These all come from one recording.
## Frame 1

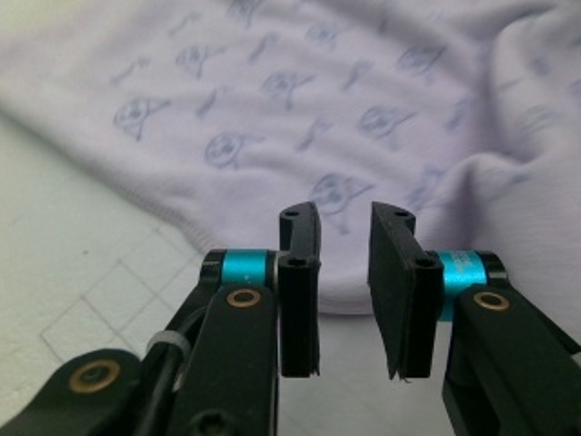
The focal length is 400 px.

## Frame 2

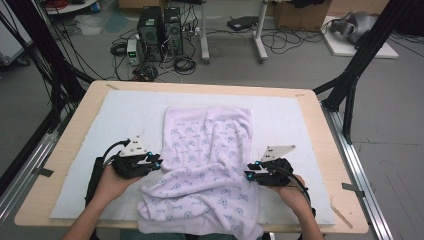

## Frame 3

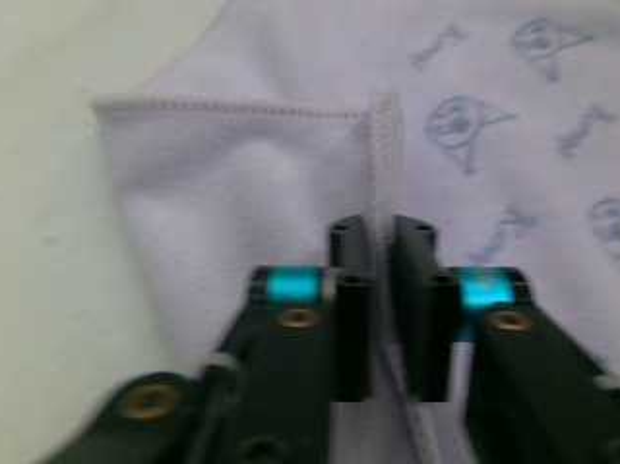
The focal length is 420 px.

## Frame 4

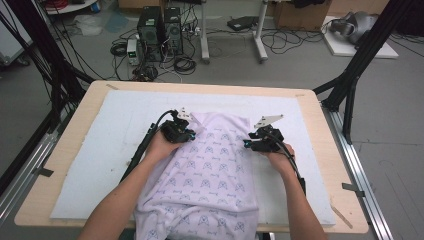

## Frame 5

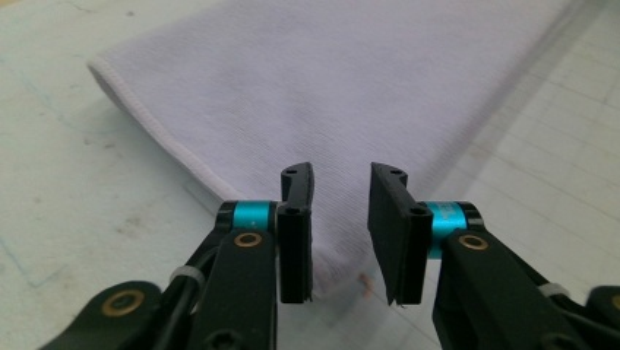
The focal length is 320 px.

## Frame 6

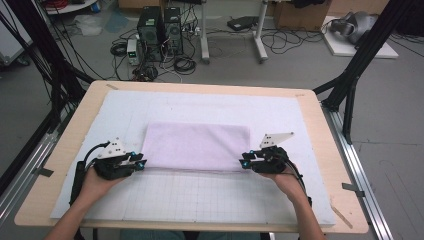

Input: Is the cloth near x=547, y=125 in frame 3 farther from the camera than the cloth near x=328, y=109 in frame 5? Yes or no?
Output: No.
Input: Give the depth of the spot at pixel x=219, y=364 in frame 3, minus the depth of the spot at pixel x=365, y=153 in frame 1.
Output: -13 cm.
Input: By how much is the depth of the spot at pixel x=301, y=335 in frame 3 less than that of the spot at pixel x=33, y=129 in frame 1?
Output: 15 cm.
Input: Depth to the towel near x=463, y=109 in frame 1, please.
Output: 20 cm.
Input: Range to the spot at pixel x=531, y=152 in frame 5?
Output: 17 cm.
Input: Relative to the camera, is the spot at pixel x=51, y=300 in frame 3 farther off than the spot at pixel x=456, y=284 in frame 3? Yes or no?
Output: Yes.
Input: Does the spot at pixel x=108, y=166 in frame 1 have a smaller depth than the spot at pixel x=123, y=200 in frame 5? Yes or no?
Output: No.
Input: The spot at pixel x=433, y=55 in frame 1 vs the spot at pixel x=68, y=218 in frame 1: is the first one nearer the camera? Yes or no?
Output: No.
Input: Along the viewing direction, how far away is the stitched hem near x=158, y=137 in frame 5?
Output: 16 cm.
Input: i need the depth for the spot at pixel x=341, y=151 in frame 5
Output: 16 cm.
